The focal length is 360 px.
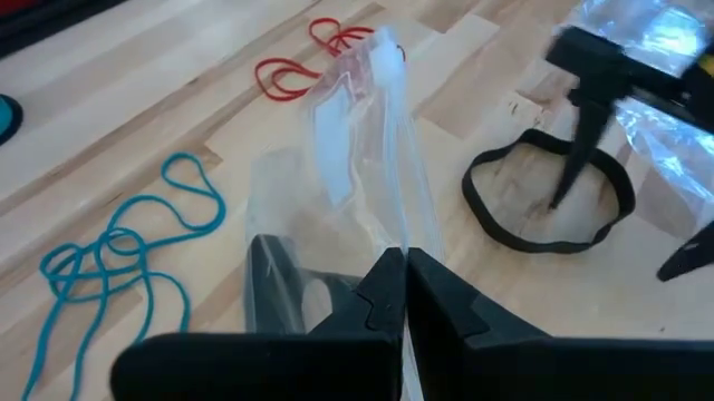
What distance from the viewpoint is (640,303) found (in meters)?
0.235

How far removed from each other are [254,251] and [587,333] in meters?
0.217

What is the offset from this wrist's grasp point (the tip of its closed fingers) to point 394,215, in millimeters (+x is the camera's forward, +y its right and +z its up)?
(146, 14, 11)

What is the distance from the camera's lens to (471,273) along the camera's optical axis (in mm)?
239

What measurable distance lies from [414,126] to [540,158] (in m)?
0.105

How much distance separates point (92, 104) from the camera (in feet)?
0.968

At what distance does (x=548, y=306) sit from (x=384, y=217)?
12.0 cm

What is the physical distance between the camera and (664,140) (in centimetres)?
30.7

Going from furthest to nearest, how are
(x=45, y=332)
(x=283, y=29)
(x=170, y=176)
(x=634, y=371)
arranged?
(x=283, y=29) > (x=170, y=176) > (x=45, y=332) > (x=634, y=371)

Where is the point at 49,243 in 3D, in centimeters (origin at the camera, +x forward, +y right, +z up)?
(23.3, -20.2, -2.6)

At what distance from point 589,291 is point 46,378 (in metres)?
0.327

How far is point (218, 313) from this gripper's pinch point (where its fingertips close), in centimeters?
15.1

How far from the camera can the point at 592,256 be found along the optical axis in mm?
249

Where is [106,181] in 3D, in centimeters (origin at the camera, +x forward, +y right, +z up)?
(25.8, -18.3, 1.7)

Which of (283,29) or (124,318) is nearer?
(124,318)

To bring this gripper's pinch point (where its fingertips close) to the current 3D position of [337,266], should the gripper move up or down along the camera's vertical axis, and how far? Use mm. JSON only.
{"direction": "down", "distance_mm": 22}

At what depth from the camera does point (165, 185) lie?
260mm

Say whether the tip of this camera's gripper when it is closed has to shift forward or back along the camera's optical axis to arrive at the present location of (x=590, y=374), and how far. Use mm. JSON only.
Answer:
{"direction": "back", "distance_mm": 75}

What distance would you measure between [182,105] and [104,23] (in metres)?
0.145

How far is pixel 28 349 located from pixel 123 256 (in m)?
0.065

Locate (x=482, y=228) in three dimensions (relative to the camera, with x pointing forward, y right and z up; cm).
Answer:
(25.6, 8.7, -1.8)

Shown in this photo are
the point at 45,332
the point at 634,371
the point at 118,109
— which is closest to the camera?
the point at 634,371

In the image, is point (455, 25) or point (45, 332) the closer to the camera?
point (45, 332)

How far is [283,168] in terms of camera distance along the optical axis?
271 mm

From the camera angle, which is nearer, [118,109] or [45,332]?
[45,332]

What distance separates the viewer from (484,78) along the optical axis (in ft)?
1.100

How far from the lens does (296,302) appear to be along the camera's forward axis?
225 millimetres
